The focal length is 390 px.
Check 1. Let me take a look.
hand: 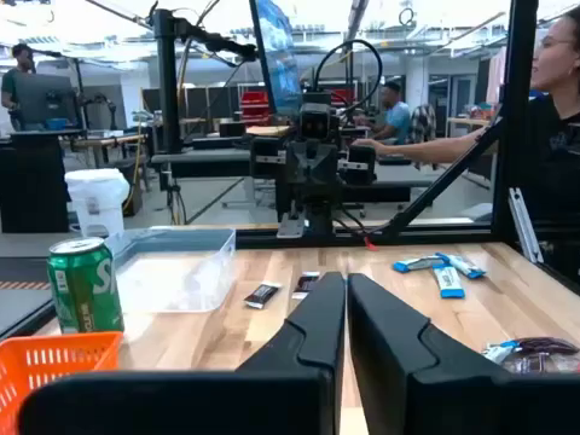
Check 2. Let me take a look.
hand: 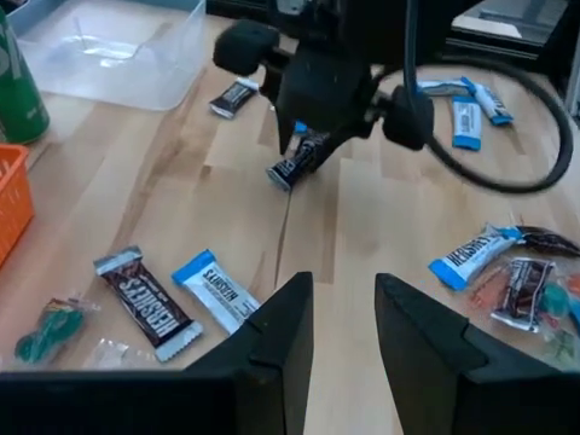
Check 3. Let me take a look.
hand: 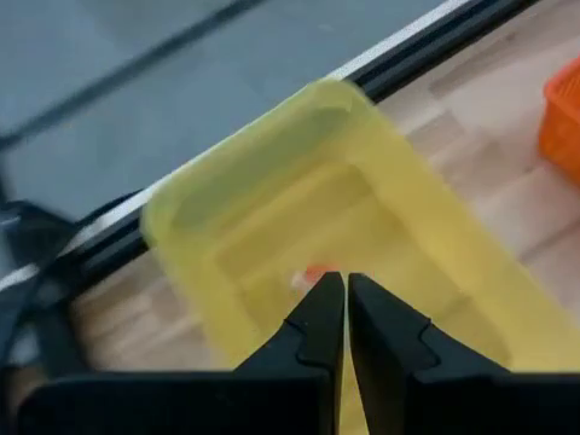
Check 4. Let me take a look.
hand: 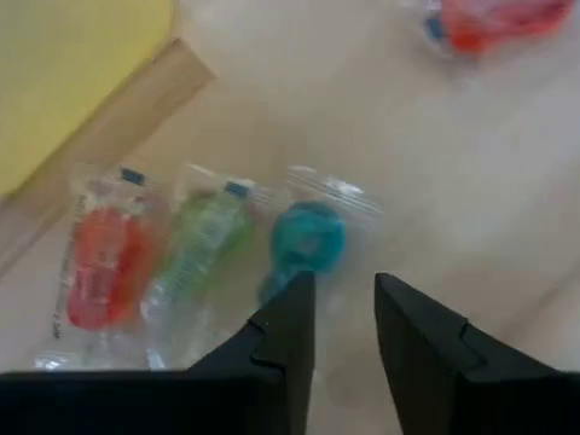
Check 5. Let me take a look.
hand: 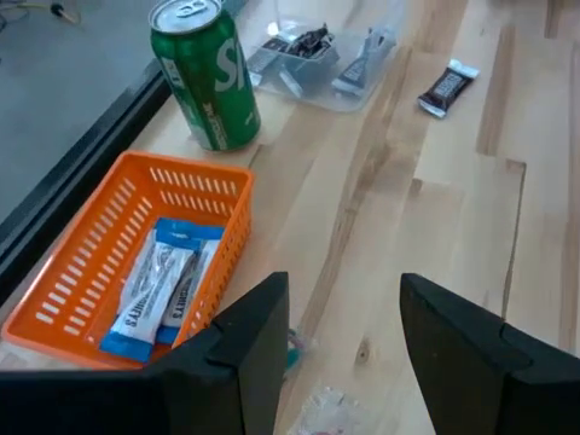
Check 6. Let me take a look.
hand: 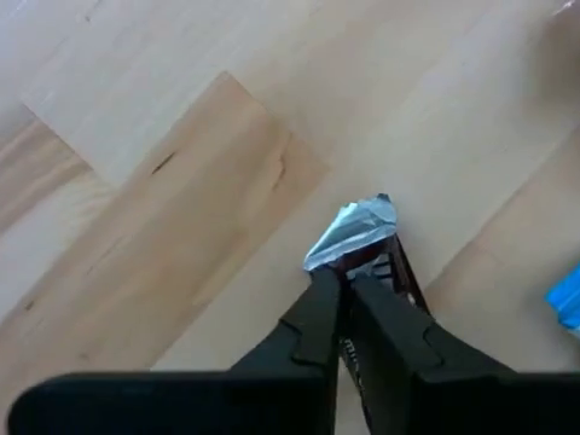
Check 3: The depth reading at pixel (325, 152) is 0.26 m.
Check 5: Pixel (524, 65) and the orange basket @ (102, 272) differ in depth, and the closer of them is the orange basket @ (102, 272).
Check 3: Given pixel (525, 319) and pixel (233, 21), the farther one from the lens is pixel (233, 21).
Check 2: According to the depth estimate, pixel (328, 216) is 0.35 m from the camera.
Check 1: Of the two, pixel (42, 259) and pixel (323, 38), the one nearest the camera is pixel (42, 259).
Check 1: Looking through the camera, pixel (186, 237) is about 0.76 m away.
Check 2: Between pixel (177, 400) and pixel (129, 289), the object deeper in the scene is pixel (129, 289).
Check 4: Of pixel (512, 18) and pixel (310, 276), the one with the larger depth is pixel (512, 18).
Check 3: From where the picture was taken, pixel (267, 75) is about 1.31 m away.
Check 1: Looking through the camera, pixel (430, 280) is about 0.60 m away.
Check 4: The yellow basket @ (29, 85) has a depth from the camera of 0.12 m.
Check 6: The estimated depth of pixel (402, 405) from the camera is 0.06 m.
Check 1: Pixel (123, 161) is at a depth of 4.74 m.
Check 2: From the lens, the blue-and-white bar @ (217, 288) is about 0.28 m away.
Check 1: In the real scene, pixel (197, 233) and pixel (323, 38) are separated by 4.10 m, point to point.
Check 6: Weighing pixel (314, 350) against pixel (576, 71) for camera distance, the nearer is pixel (314, 350).
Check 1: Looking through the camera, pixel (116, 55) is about 4.59 m away.
